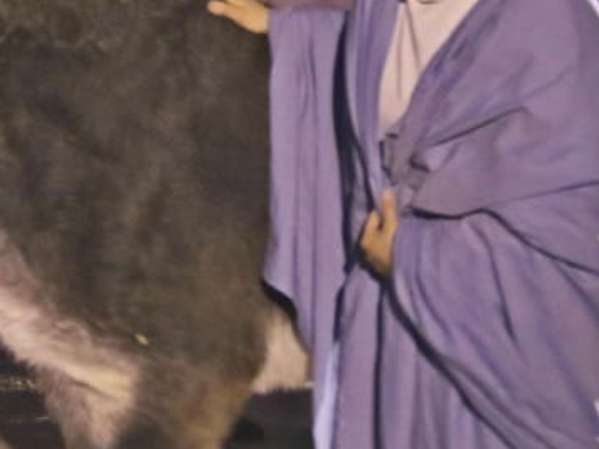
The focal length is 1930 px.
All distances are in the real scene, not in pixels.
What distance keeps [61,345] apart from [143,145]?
1.46 ft

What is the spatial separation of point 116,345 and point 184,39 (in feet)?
2.17

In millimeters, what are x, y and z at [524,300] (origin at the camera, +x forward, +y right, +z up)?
(3470, 392, -131)

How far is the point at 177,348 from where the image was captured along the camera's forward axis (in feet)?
13.0

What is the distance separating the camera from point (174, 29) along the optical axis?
4.05 metres

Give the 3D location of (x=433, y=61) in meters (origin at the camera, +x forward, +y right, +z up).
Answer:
(3.52, 0.24, 0.30)

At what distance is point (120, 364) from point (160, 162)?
0.42 metres

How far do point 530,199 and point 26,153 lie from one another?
1.05m

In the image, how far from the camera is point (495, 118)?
342 cm

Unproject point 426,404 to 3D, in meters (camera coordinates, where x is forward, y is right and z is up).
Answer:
(3.62, 0.23, -0.33)

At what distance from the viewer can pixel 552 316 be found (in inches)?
137

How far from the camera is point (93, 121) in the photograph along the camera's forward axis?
391 centimetres

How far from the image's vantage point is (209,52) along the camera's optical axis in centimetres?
408

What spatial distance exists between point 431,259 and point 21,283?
0.91 m

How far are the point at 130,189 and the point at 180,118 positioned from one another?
7.7 inches

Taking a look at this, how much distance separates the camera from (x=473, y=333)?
3.49 metres

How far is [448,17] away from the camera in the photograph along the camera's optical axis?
3579 millimetres

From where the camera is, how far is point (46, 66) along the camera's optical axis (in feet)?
12.6
